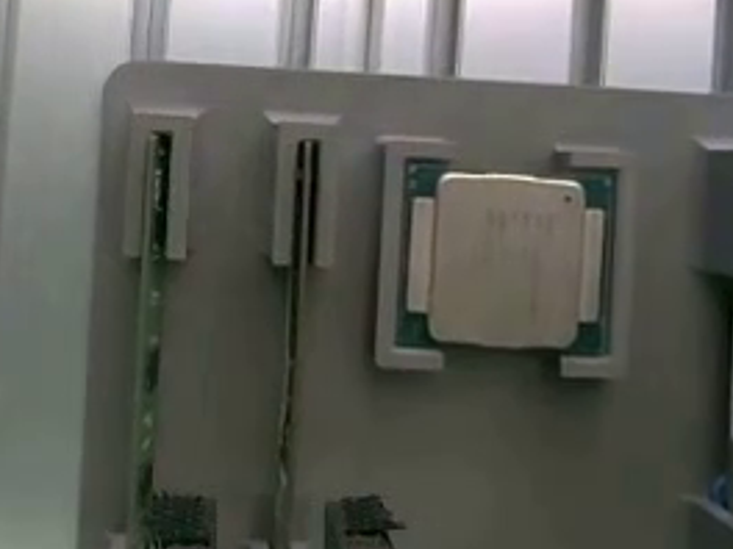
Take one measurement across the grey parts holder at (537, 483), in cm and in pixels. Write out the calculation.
Real size ≈ 16.8 cm
Opposite edges: (87, 408), (722, 445)
Size in the image = √((722 − 87)² + (445 − 408)²) = 636 px
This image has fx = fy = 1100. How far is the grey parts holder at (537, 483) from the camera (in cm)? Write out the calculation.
Depth = focal length × real size ÷ size in the image = 1100 × 16.8 ÷ 636 = 29.1 cm
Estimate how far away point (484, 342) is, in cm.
27.4
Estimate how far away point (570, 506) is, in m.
0.286
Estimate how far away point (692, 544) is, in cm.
28.4
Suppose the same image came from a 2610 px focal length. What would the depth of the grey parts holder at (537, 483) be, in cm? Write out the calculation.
Depth = focal length × real size ÷ size in the image = 2610 × 16.8 ÷ 636 = 68.9 cm
